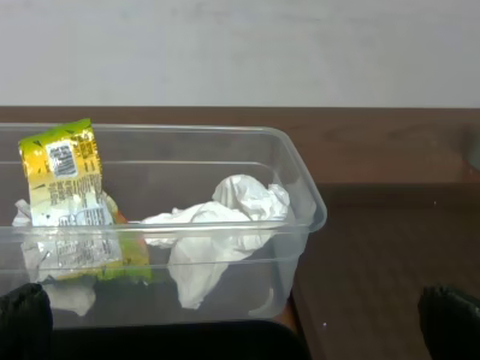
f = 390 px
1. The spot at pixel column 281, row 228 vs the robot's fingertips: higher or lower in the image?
Higher.
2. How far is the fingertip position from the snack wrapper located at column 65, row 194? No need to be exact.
21 cm.
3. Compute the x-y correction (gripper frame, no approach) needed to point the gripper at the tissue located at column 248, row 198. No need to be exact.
1 cm to the right, 9 cm down.
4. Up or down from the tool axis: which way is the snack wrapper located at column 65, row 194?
Down.
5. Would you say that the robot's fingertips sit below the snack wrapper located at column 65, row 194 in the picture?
Yes.
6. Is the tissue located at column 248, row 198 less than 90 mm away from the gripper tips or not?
No.
